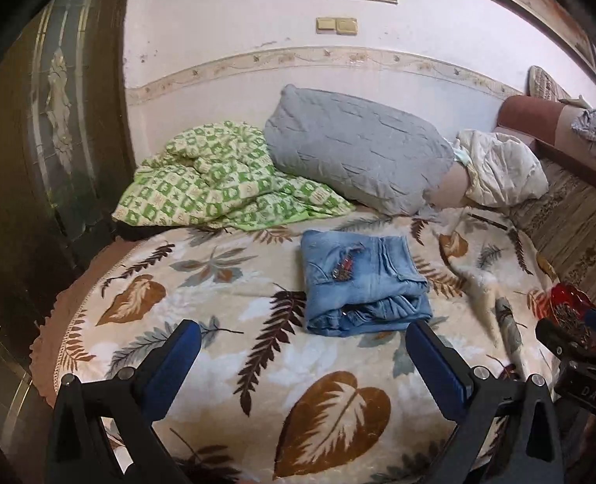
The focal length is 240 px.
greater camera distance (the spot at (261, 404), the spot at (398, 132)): spot at (398, 132)
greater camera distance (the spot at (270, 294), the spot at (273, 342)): spot at (270, 294)
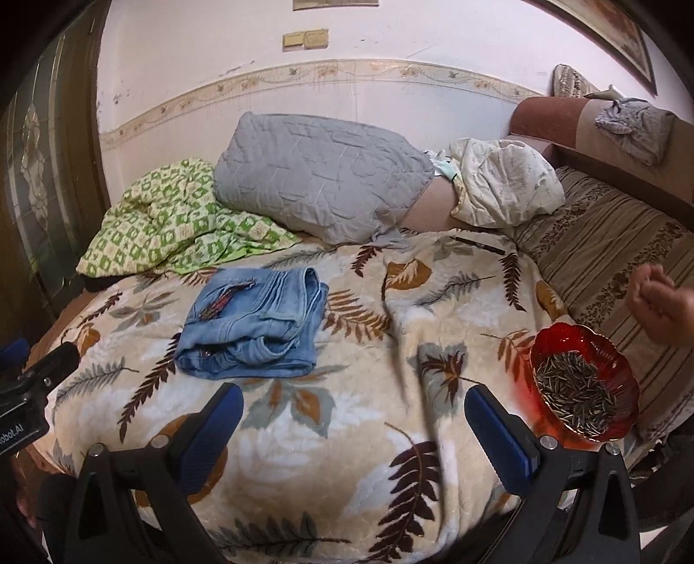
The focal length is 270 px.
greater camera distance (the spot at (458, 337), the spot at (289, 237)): spot at (289, 237)
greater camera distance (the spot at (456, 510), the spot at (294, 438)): spot at (294, 438)
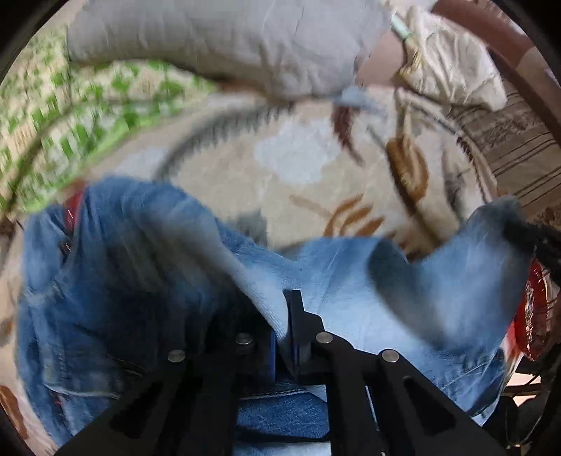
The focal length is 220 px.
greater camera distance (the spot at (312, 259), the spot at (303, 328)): spot at (312, 259)
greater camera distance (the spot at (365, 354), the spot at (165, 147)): spot at (165, 147)
